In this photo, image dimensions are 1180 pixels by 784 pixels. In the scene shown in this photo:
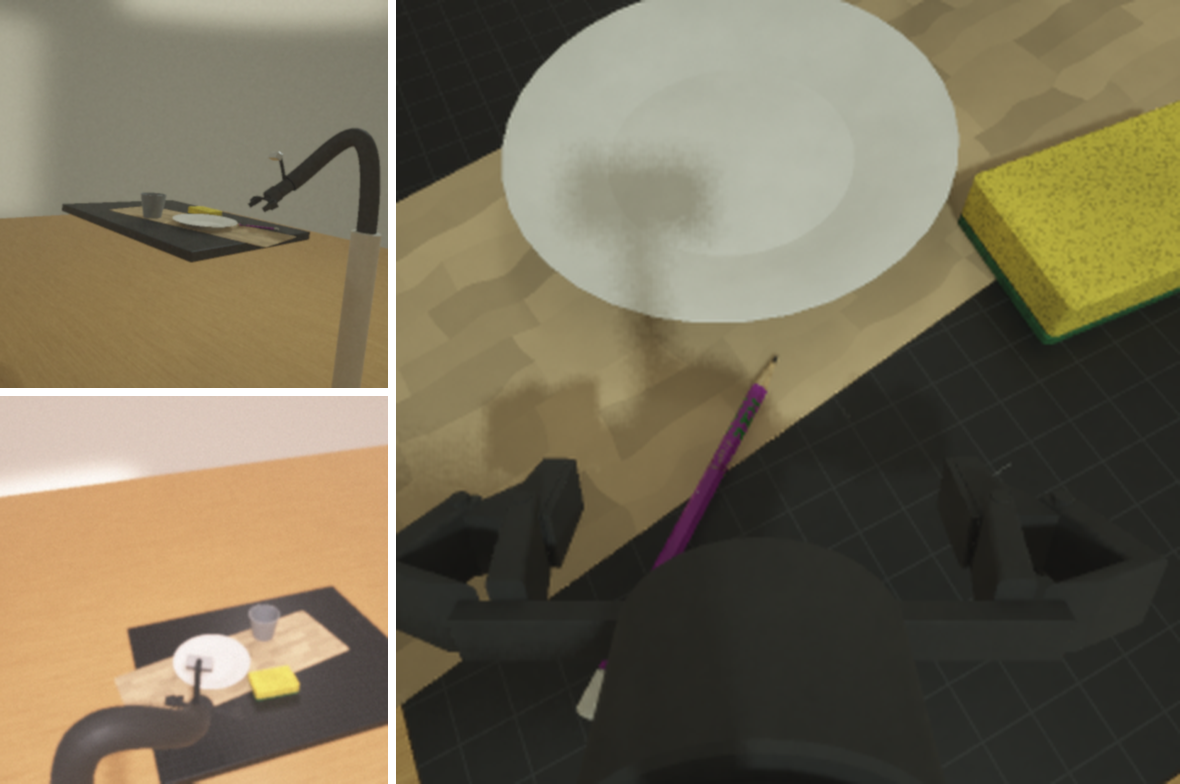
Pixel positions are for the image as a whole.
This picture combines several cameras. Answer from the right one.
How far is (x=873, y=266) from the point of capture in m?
0.256

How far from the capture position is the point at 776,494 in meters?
0.235

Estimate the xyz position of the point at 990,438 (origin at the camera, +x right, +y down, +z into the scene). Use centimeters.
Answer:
(7.8, 1.8, 24.7)

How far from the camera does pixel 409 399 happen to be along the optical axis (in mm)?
249

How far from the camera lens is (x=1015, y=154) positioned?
309 mm

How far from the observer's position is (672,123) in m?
0.312

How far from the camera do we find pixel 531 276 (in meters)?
0.276

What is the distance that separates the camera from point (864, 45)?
12.56 inches

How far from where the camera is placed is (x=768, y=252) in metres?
0.277
